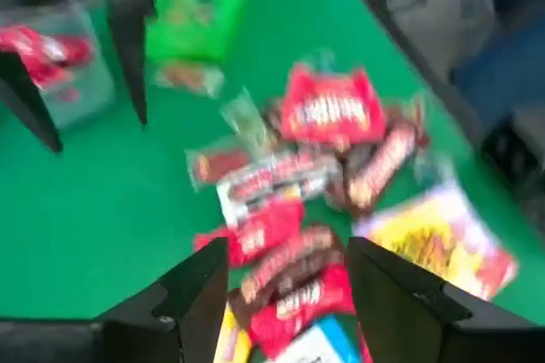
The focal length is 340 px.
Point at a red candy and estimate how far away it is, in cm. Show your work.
Location: (331, 110)
Edges: (283, 104), (383, 111)
Span in the image = sqrt((383 - 283)^2 + (111 - 104)^2) = 100 px
Physical span ≈ 8.3 cm
Depth = focal length * physical span / span in the image = 340 * 8.3 / 100 = 28.2 cm
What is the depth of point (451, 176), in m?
0.255
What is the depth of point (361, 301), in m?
0.092
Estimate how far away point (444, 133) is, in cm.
29.0
